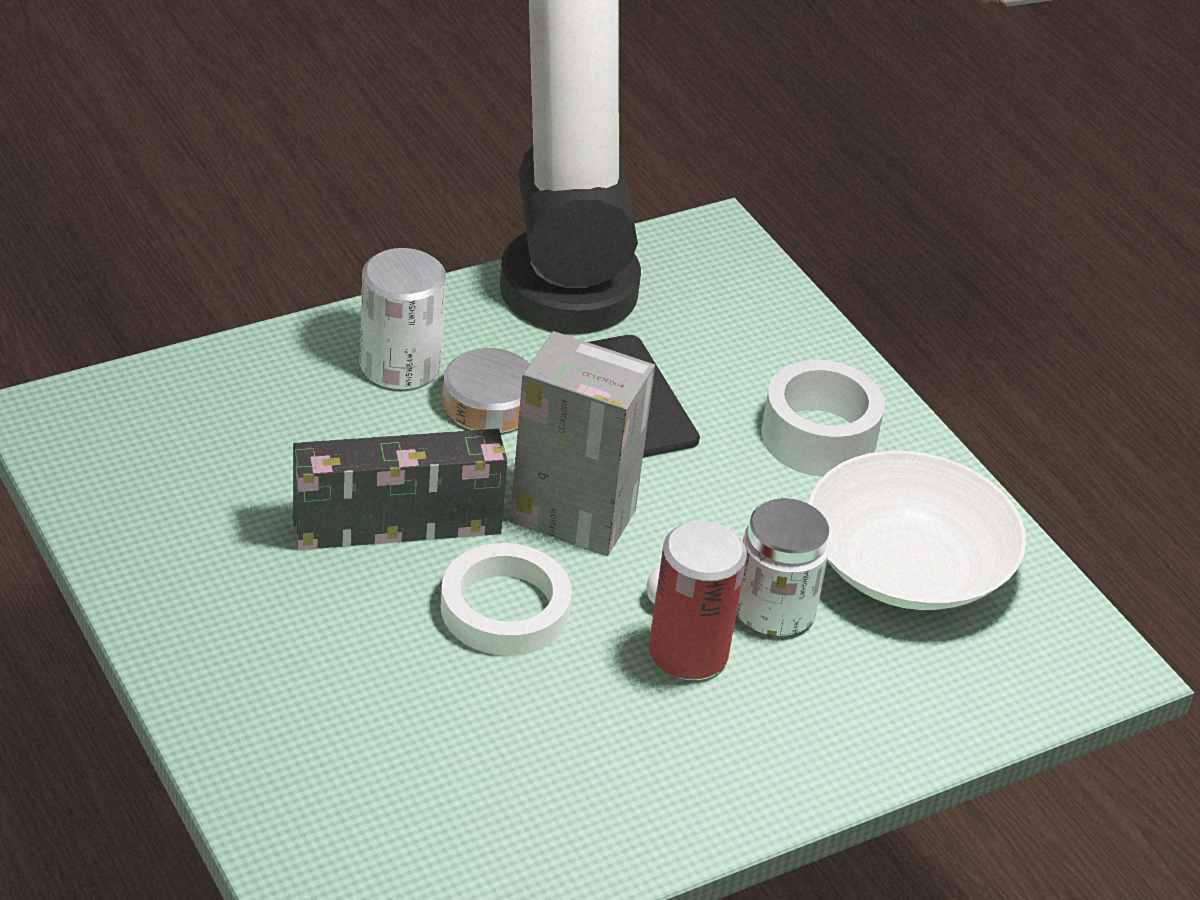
How far does the box at pixel (398,488) sit from the spot at pixel (696,422)?
[1] 0.17 metres [2] 0.32 metres [3] 0.60 metres [4] 0.09 metres
[2] 0.32 metres
depth of the spot at pixel (696,422)
[1] 2.26 metres [2] 3.97 metres
[1] 2.26 metres
What is the depth value of the box at pixel (398,488)?
[1] 0.77 metres [2] 1.26 metres [3] 2.07 metres [4] 0.47 metres
[3] 2.07 metres
how far is the can at pixel (696,600) from the spot at pixel (348,440) in real life
[1] 1.53 metres [2] 0.33 metres [3] 3.29 metres [4] 0.71 metres
[2] 0.33 metres
Calculate the distance from the spot at pixel (1016,558) to the spot at pixel (709,218).
[1] 2.15 metres [2] 1.10 metres [3] 0.29 metres [4] 0.56 metres
[4] 0.56 metres
